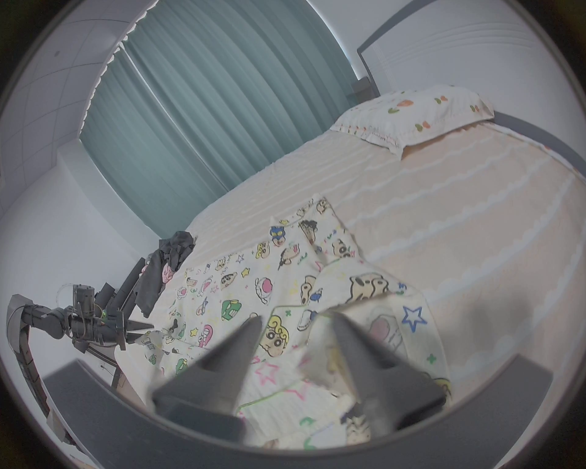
<question>the point at <244, 145> vs the point at <252, 180>, which is further away</question>
<answer>The point at <244, 145>.</answer>
<question>Find the distance between the point at <252, 180> and the point at <226, 200>. Round it.</question>
<answer>24cm.</answer>
<question>Is the separation between the point at <201, 219> and the camera under 90cm?</question>
<answer>No.</answer>
<question>Would the point at <268, 274> be farther from the viewpoint than the point at <423, 203>?</question>
<answer>Yes.</answer>
<question>What's the length of the vector from the point at <244, 145> to the point at <168, 185>? Round it.</question>
<answer>113cm.</answer>
<question>distance from camera to the point at <168, 185>? Round it.</question>
<answer>160cm.</answer>
<question>Estimate the camera's range to the point at <226, 200>. Round it.</question>
<answer>109cm.</answer>
